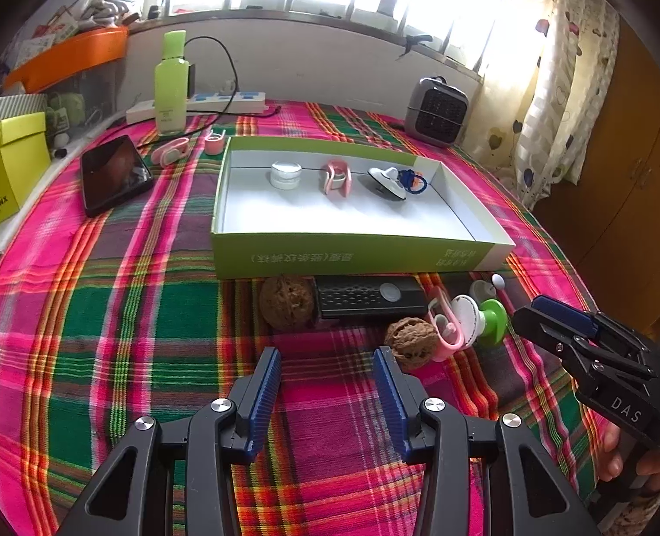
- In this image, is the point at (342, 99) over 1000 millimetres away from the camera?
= no
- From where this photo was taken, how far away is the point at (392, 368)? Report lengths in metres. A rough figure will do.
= 0.10
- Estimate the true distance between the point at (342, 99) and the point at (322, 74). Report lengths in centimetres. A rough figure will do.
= 9
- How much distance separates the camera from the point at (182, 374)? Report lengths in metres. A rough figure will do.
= 0.11
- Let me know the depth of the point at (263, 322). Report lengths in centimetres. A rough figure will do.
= 14
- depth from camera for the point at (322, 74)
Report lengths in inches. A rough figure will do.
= 20
